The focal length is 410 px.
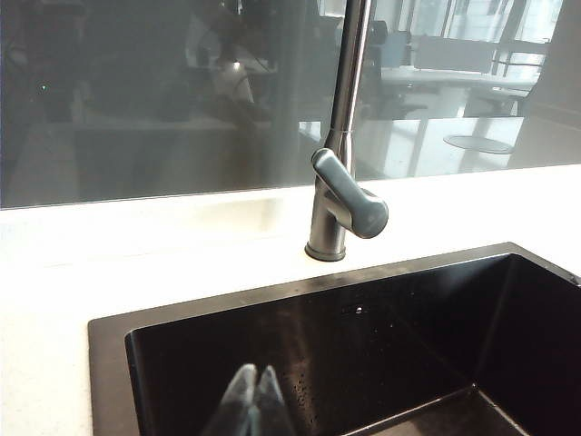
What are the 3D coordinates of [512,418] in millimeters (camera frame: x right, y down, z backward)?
(266, 248, -514)

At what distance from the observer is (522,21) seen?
574 mm

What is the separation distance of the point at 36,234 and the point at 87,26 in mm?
192

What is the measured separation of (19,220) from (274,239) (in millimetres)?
252

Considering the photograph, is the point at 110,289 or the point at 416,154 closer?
the point at 110,289

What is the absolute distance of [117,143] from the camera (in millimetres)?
405

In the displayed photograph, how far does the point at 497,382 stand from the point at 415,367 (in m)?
0.127

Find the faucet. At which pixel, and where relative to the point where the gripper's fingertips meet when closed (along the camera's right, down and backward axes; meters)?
(340, 136), offset (0.052, -0.120, -0.316)

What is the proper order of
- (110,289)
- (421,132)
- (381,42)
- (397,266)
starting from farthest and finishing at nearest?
(421,132) → (381,42) → (397,266) → (110,289)

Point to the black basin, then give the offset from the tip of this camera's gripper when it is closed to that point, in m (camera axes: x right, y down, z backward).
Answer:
(110, 364), offset (-0.121, 0.063, -0.193)

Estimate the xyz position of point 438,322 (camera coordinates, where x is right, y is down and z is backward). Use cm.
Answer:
(16.6, 12.3, -48.8)

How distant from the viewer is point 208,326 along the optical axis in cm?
34.9

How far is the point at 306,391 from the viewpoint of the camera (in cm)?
42.9

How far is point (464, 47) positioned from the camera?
549 millimetres

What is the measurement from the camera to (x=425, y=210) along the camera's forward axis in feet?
1.996

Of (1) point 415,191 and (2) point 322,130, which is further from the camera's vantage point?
(1) point 415,191

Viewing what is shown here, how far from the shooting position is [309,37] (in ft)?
1.469

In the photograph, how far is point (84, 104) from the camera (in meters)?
0.379

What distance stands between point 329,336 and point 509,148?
46.2 cm
